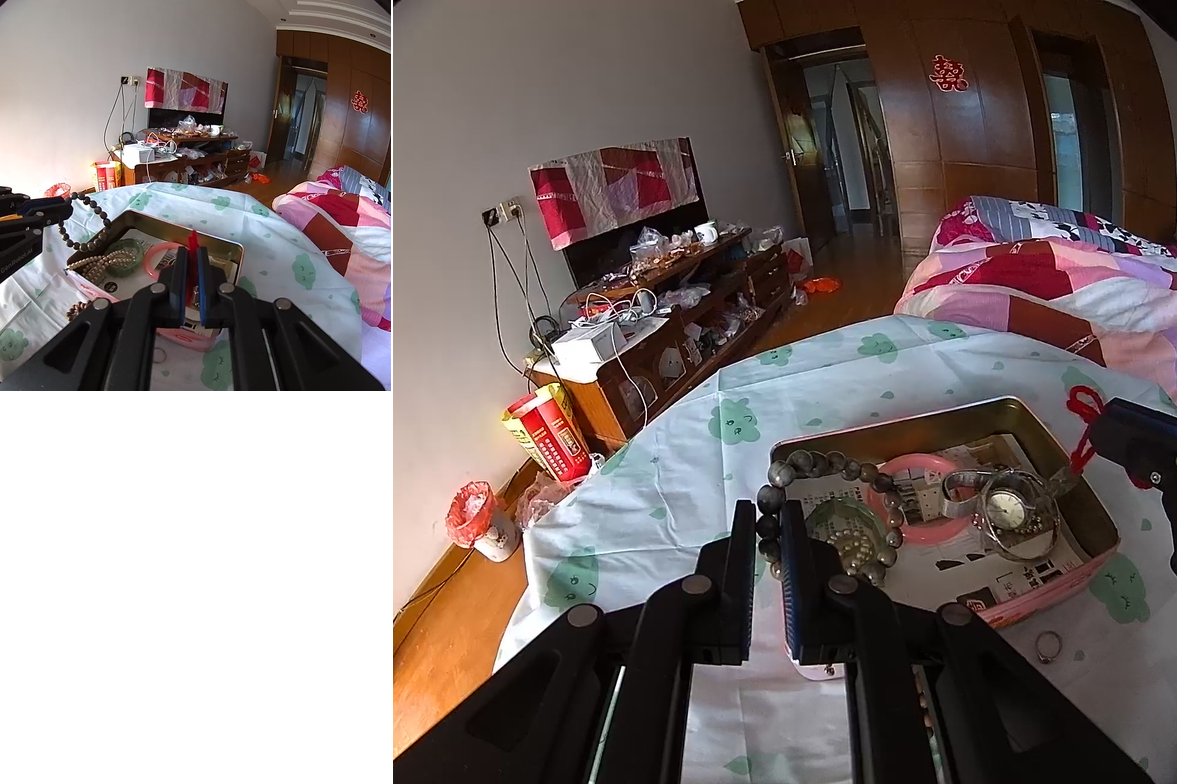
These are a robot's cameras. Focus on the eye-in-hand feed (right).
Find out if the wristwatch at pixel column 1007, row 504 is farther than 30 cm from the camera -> nope
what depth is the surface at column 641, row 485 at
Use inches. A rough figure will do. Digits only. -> 11
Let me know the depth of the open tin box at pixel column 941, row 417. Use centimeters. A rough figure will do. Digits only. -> 25
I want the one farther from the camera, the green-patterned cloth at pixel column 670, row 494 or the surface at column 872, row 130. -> surface at column 872, row 130
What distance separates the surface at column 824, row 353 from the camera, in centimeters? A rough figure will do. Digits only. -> 42
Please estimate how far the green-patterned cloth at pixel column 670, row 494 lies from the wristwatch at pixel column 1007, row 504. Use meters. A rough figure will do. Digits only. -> 0.25
